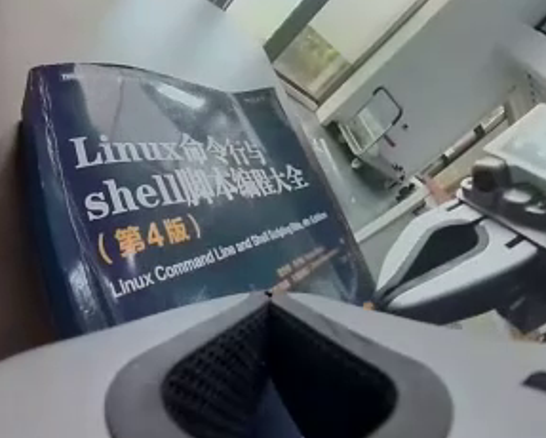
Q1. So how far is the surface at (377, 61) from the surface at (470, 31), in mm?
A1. 1219

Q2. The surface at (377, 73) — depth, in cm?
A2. 276.1

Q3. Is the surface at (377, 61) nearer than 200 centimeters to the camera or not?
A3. no

